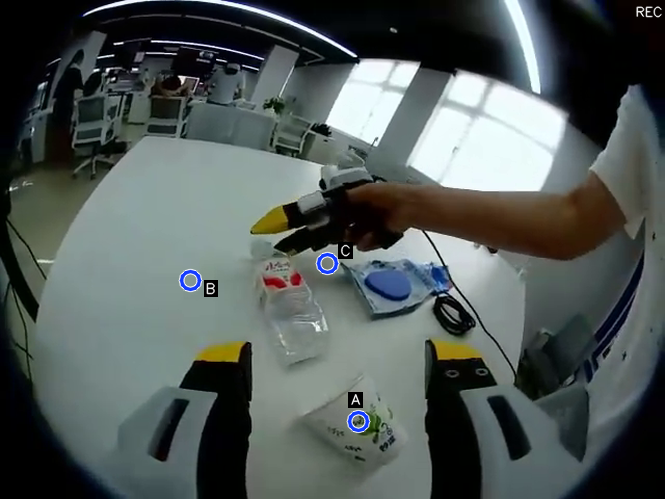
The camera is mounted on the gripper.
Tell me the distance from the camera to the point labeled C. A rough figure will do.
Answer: 39 centimeters.
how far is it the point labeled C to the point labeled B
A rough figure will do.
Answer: 23 centimeters.
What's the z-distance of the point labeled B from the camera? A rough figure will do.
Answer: 23 centimeters.
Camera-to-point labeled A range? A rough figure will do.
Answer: 13 centimeters.
